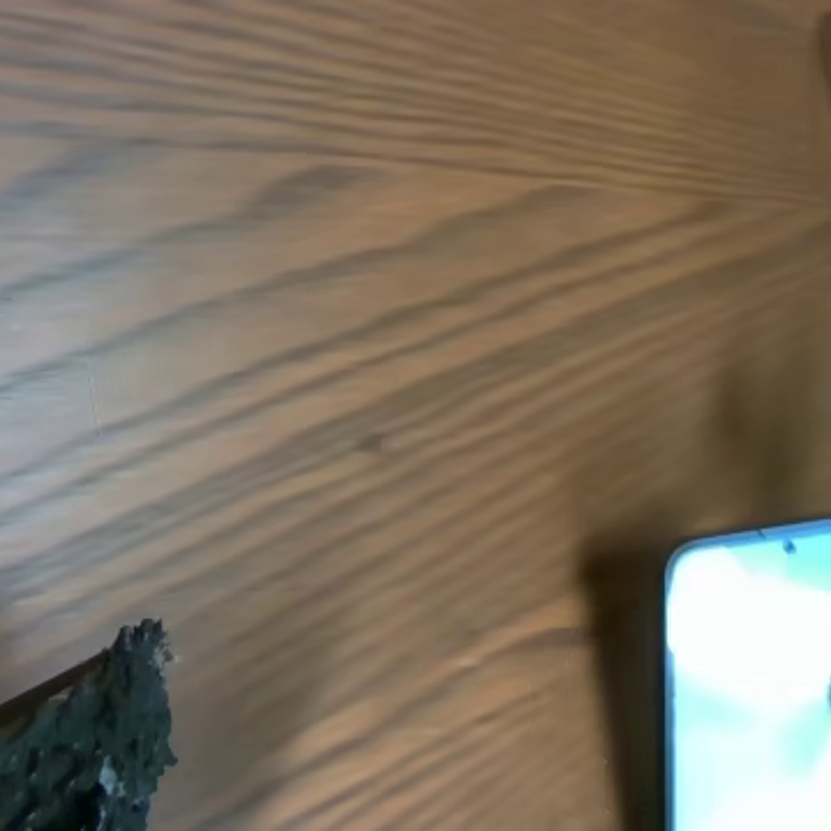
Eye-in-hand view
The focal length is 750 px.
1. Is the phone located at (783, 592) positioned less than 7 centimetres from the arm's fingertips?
no
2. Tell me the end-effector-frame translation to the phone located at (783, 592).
7.8 centimetres to the right, 7.6 centimetres down, 11.1 centimetres forward
